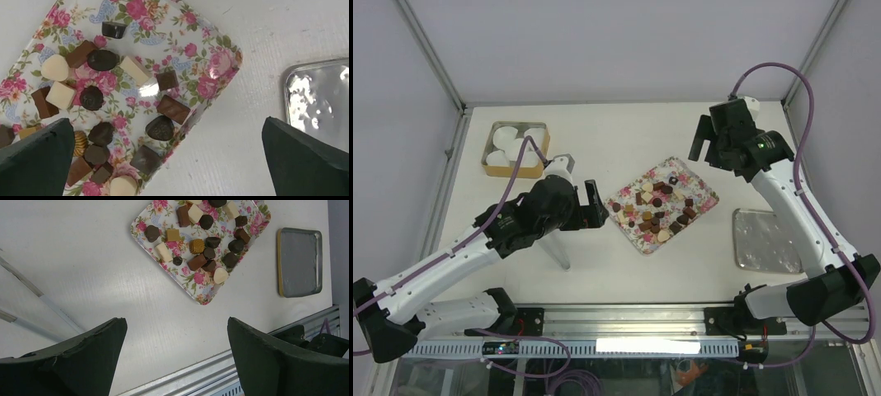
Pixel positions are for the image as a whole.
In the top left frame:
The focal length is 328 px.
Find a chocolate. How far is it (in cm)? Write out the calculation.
Pixel: (92, 98)
Edge pixels: (92, 85), (92, 110)
Size in pixels = 110 - 85 = 25 px
Actual size ~ 2.9 cm
Depth = focal length * actual size / size in pixels = 328 * 2.9 / 25 = 38.0 cm
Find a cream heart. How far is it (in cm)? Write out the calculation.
Pixel: (122, 189)
Edge pixels: (109, 195), (137, 182)
Size in pixels = sqrt((137 - 109)**2 + (195 - 182)**2) = 31 px
Actual size ~ 3.7 cm
Depth = focal length * actual size / size in pixels = 328 * 3.7 / 31 = 39.1 cm
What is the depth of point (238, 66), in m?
0.363
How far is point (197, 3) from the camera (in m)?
0.375
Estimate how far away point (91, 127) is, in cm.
39.6
